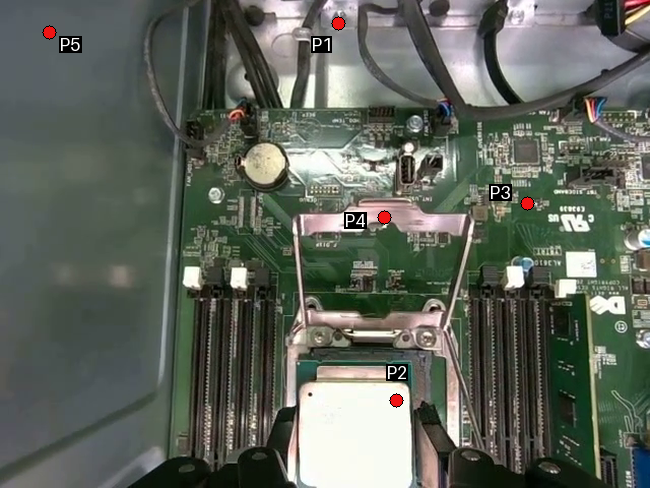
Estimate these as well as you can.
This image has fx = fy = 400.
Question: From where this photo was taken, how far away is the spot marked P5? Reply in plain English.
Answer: Its depth is about 10.9 cm.

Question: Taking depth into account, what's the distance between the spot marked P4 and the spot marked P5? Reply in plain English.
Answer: I'd say 11.0 cm.

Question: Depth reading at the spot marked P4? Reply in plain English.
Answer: 13.6 cm, roughly.

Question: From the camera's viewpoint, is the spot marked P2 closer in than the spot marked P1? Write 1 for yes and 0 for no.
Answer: 1

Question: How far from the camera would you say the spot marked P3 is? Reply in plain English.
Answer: Roughly 18.5 cm.

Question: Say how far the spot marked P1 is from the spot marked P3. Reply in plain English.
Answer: Looks like 13.5 cm.

